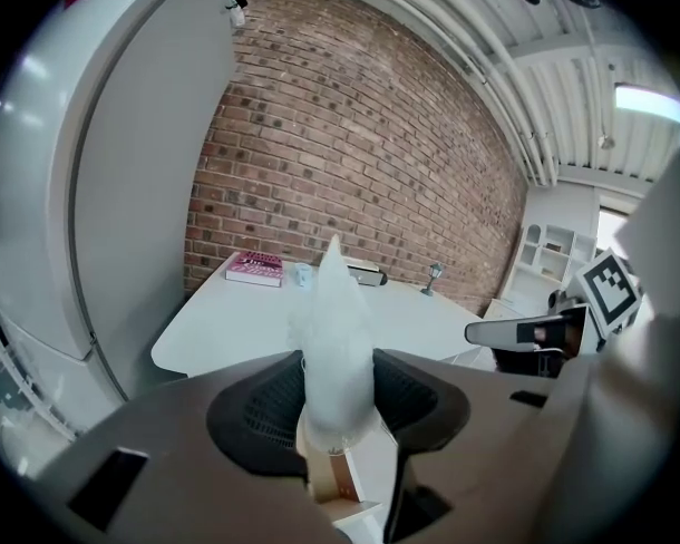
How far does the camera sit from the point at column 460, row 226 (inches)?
45.4

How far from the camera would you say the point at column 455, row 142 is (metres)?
0.878

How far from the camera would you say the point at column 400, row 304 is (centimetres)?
63.3

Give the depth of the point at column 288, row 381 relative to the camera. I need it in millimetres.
68

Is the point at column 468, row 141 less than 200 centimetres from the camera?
yes

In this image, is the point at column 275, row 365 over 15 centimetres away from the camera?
no

